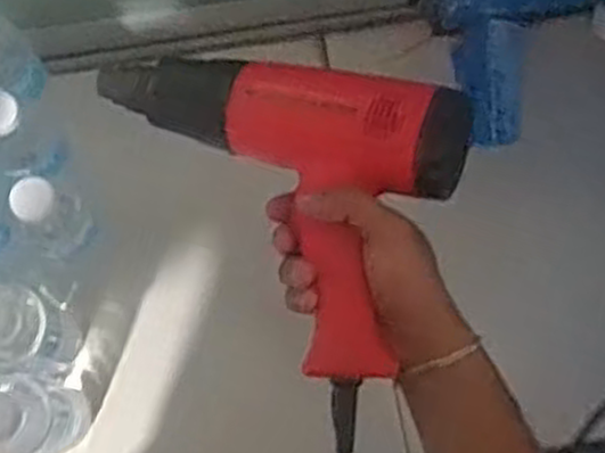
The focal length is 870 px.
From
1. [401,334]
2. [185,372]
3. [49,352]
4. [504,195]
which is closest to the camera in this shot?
[401,334]

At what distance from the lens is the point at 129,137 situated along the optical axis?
0.810m

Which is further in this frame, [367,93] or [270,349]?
[270,349]

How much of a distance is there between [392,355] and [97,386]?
35.0 cm

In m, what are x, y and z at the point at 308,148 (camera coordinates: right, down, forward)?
(0.004, -0.051, 0.567)

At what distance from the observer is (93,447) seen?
77.7cm

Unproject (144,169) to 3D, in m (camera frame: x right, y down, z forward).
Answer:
(-0.148, -0.054, 0.811)

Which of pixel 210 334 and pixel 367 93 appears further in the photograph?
pixel 210 334

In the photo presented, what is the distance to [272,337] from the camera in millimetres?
804

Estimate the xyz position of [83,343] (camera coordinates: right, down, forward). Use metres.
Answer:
(-0.200, 0.107, 0.795)

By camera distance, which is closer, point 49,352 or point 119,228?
point 49,352

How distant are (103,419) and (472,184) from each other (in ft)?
1.401

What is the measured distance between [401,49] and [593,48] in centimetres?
18.9

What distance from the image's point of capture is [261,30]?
2.772 feet

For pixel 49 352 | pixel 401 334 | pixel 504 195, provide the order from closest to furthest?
pixel 401 334 → pixel 49 352 → pixel 504 195

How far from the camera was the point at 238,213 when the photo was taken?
2.656ft

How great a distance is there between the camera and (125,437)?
783 mm

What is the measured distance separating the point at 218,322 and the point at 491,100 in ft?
1.138

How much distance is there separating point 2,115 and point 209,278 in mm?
267

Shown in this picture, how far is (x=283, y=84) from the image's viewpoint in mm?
567

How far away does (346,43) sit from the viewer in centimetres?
87.9

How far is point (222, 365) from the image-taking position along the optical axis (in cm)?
80.5

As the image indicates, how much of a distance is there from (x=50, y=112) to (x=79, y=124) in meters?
0.028
